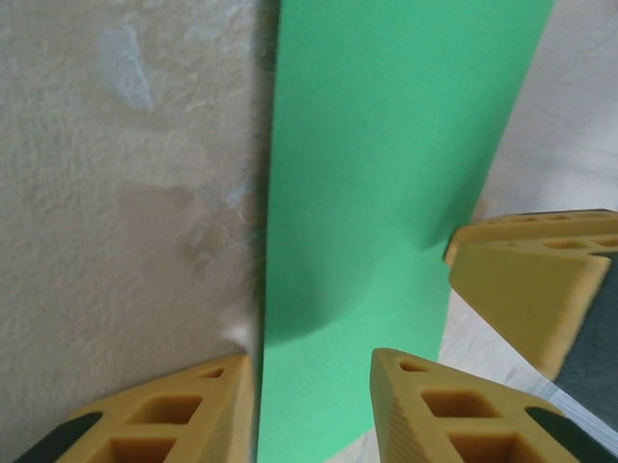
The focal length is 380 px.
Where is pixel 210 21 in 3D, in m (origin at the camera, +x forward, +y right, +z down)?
(0.058, -0.015, -0.032)

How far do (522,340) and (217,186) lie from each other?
92mm

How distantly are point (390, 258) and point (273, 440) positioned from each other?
6.5 cm

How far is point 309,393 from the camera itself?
0.371 feet

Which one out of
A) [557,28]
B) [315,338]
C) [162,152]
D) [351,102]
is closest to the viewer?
[162,152]

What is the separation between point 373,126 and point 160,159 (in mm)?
50

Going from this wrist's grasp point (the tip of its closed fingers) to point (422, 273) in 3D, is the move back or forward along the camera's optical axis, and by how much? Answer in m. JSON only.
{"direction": "forward", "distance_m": 0.041}

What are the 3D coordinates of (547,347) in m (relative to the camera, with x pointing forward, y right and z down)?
(0.098, 0.064, 0.031)

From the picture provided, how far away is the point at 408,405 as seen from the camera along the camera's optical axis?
2.56 inches

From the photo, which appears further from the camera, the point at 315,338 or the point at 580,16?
the point at 580,16

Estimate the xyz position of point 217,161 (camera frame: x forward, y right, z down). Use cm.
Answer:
(6.8, -1.6, -1.2)

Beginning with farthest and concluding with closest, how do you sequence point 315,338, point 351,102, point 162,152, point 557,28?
point 557,28 → point 315,338 → point 351,102 → point 162,152

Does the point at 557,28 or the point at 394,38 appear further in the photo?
the point at 557,28

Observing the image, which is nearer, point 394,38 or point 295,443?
point 394,38

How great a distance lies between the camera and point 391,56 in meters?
0.084

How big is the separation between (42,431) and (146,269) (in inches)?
1.34

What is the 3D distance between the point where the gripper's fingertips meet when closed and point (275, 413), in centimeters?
2.5

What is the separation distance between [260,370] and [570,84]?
0.172 meters

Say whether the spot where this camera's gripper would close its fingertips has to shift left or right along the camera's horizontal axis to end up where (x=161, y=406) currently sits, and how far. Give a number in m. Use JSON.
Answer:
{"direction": "left", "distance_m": 0.029}

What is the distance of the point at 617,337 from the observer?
93mm

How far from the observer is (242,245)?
0.260 feet

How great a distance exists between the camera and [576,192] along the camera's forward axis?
9.19 inches

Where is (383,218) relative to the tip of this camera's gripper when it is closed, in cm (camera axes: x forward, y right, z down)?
(1.2, 2.1, -3.7)

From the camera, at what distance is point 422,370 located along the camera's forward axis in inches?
3.08

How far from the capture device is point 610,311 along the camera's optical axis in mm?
92

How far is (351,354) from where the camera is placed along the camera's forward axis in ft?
0.398

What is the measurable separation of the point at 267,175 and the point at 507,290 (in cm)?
7.8
